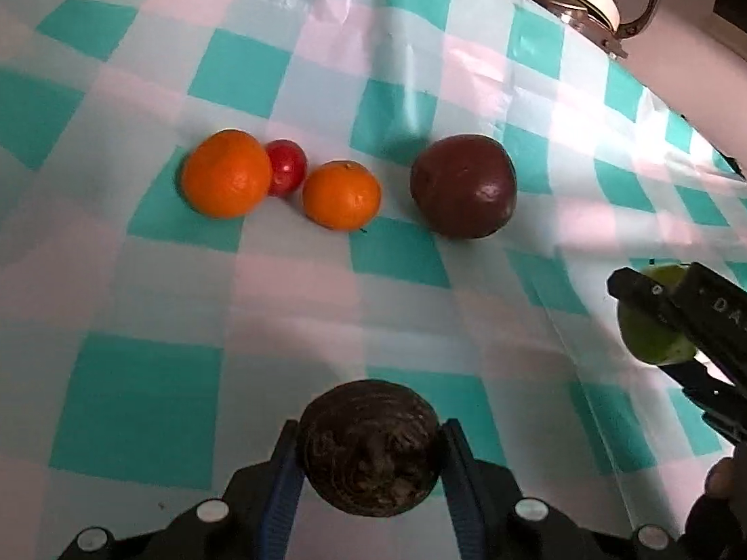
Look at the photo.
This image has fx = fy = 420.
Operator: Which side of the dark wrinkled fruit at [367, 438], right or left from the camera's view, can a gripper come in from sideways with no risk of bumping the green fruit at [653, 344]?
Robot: left
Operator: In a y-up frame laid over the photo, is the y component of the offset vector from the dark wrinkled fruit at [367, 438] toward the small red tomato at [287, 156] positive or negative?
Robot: positive
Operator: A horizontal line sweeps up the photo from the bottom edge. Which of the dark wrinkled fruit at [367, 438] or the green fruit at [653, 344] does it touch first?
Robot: the dark wrinkled fruit
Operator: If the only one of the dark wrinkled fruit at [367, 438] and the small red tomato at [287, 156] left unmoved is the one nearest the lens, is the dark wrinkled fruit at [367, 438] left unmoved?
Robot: yes
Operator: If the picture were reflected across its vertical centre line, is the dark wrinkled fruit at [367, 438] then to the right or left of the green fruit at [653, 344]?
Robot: right
